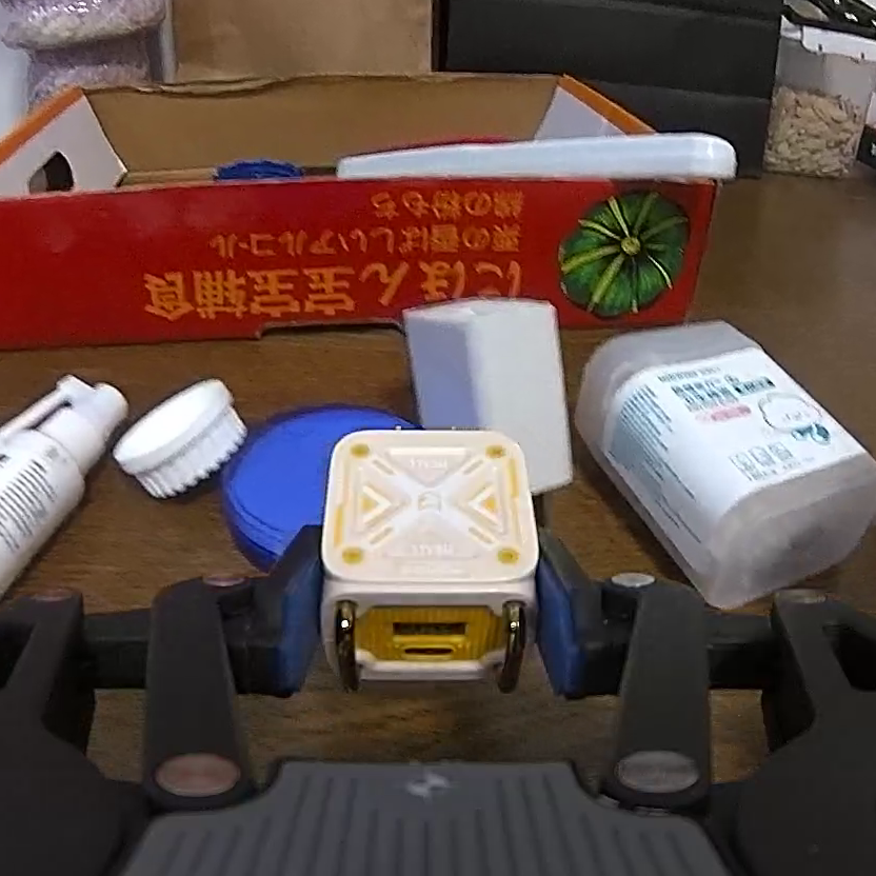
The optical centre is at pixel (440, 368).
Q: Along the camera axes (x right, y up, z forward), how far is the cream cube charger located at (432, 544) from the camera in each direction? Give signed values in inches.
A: 0.0, -1.3, 5.3
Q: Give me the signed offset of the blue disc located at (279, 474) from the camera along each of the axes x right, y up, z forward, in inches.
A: -1.7, -1.4, 8.9
